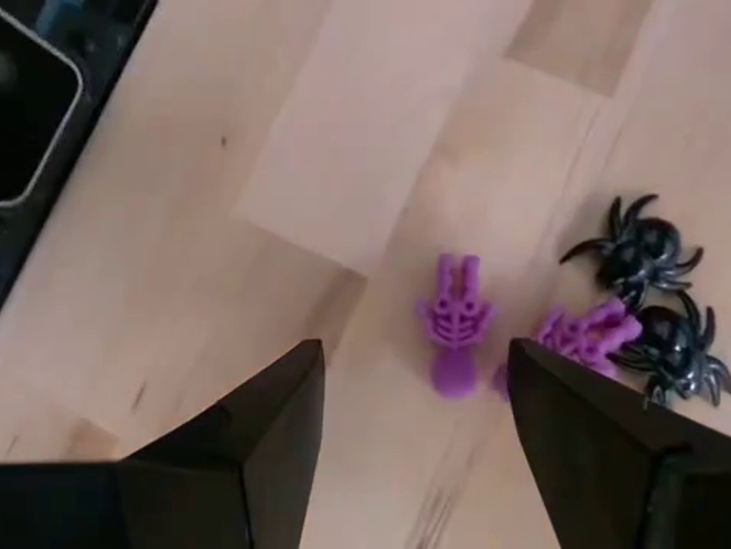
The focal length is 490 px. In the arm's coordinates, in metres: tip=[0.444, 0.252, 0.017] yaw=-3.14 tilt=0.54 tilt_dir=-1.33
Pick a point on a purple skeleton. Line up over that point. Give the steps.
Purple skeleton: pixel (456, 324)
Spot straight below the gripper: (426, 357)
Error right in the picture ≈ 0.007 m
Error up in the picture ≈ 0.008 m
Picture right, in the arm's axes = (cos(yaw), sin(yaw)) = (cos(-3.14), sin(-3.14)) = (-1.000, -0.002)
Picture up, in the arm's axes = (-sin(yaw), cos(yaw)) = (0.002, -1.000)
Move = error right × picture right + error up × picture up = 0.007 × (-1.000, -0.002) + 0.008 × (0.002, -1.000) = (-0.007, -0.008) m
Target = tip + move = (0.444, 0.252) + (-0.007, -0.008) = (0.437, 0.244) m
Length of the move = √((-0.007)² + (-0.008)²) = 0.011 m
Lined up to begin with (within 0.02 m)? 0.011 < 0.02, so yes
